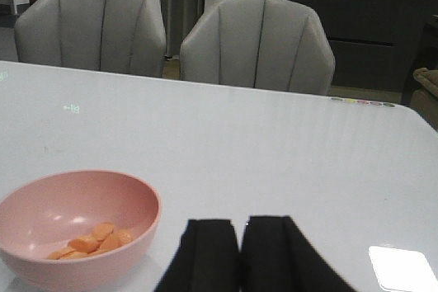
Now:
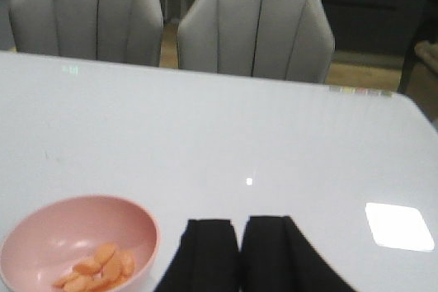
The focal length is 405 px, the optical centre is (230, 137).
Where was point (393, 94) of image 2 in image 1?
[396, 105]
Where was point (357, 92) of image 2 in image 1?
[359, 103]
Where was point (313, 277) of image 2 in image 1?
on the gripper
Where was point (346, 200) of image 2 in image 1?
[353, 194]
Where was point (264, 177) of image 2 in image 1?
[268, 171]
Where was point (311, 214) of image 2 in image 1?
[318, 204]
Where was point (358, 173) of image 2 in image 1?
[364, 170]
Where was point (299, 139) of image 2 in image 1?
[303, 140]
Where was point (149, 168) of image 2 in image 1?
[150, 160]
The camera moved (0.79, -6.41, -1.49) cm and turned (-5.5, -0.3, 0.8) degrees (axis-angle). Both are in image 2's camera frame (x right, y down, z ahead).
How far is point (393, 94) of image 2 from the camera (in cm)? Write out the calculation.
In image 1: (396, 105)
Lens distortion: small
Corrected for the turn = (396, 105) rotated by (5.5, 0.3, -0.8) degrees = (400, 63)
Shift in y = 63 - 94 = -31 px
Pixels from centre = 63 - 137 = -74 px
Depth = (focal length × move down - pixels from centre × move ahead) / shift = (405 × (-6.41) - (-74) × (-1.49)) / (-31) = (-2596.05 - 110.26) / (-31) = -2706.31 / (-31) = 87.3 cm
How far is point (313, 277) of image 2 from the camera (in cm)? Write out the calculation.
In image 1: it moves with the camera, so can't triangulate
Estimated depth ≈ 8.5 cm
